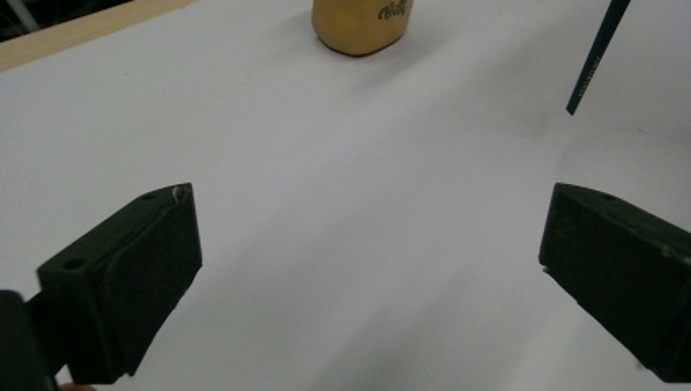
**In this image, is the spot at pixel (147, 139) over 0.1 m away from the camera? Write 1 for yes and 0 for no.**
1

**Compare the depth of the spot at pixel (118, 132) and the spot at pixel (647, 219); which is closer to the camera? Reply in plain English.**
For the spot at pixel (118, 132) versus the spot at pixel (647, 219), closer to the camera is the spot at pixel (647, 219).

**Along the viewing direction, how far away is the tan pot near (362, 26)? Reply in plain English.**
The tan pot near (362, 26) is at a depth of 0.265 m.

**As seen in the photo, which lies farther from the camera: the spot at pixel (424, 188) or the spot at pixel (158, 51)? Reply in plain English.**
For the spot at pixel (424, 188) versus the spot at pixel (158, 51), the deeper object is the spot at pixel (158, 51).

